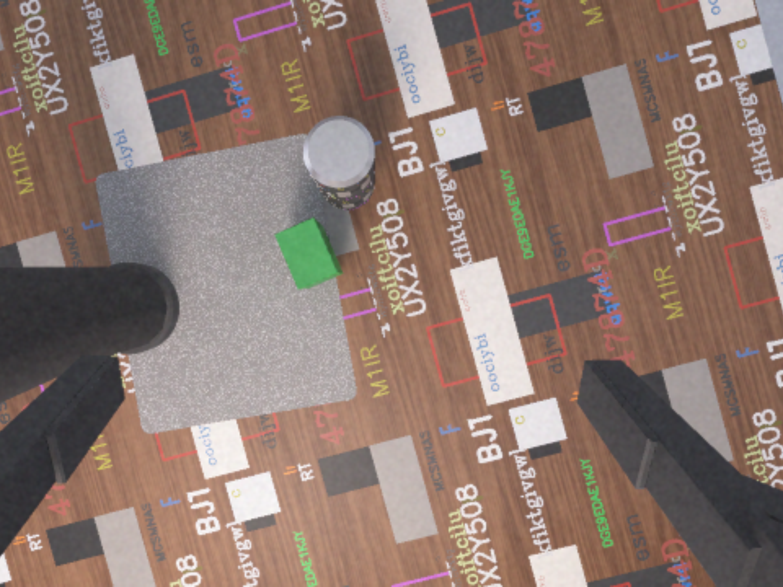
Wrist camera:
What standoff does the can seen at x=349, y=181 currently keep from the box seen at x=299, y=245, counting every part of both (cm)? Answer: About 2.2 centimeters.
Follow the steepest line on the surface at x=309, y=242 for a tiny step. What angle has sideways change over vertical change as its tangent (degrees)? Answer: About 90°.
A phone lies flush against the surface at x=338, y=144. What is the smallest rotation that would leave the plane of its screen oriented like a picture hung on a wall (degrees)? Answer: About 90°.
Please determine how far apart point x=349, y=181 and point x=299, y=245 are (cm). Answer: About 8.0 centimeters.
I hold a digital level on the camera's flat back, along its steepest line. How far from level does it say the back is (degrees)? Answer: About 2°.
